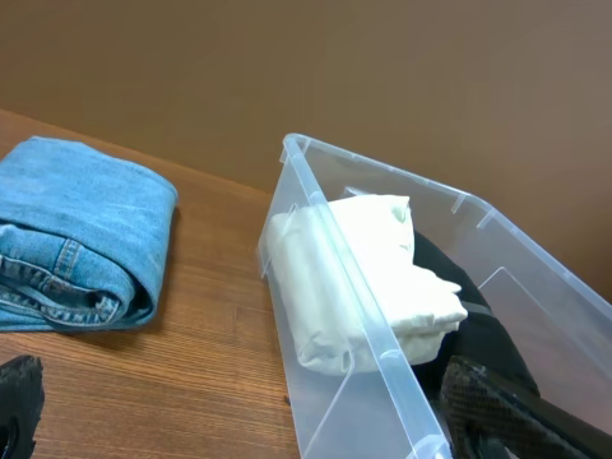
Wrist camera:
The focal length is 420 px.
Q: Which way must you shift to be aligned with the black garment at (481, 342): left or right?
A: The black garment at (481, 342)? right.
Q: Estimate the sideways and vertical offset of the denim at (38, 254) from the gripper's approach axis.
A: To center the denim at (38, 254) on the tool axis, the gripper moves 0.143 m left and 0.067 m down.
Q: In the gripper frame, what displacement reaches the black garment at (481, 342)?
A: It's 0.189 m right, 0.154 m down and 0.187 m forward in the gripper's frame.
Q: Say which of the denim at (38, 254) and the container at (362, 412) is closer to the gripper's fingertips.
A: The container is the nearer one.
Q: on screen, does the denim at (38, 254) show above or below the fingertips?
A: The denim at (38, 254) appears above the fingertips in the picture.
